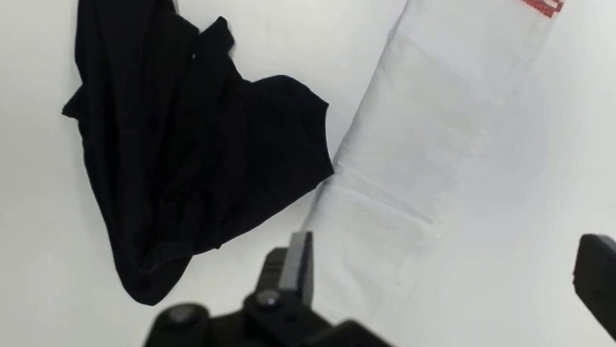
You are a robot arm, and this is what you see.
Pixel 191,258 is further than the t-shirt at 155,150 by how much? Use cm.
approx. 14.7 centimetres

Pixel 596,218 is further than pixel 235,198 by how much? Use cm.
approx. 7.4 centimetres

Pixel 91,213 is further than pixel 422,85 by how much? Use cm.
approx. 7.6 centimetres

